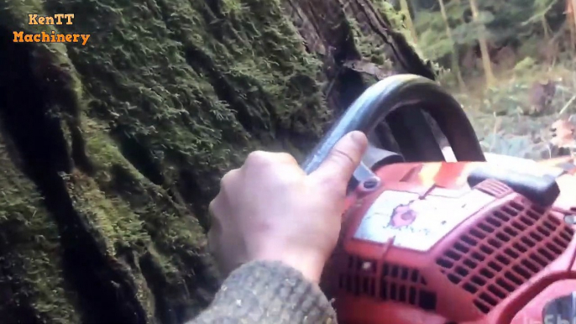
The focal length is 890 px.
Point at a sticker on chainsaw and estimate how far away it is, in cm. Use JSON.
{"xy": [416, 218], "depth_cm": 68.2}
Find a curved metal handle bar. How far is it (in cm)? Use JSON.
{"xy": [395, 101], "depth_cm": 80.7}
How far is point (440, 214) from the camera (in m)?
0.676
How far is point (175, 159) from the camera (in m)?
0.831
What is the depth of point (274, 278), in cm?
65.0
